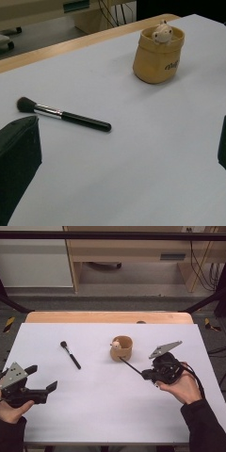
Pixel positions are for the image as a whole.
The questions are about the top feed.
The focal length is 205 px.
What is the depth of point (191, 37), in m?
0.516
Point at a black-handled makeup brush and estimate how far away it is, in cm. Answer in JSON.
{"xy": [64, 114], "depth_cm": 29.6}
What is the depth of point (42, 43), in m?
1.827
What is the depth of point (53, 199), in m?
0.215
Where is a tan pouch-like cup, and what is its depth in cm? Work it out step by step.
Location: (158, 56)
Edge pixels: (151, 83), (166, 20)
Apparent size = √((166 − 151)² + (83 − 20)²) = 65 px
Real size ≈ 10.1 cm
Distance = focal length × real size / apparent size = 205 × 10.1 / 65 = 31.9 cm
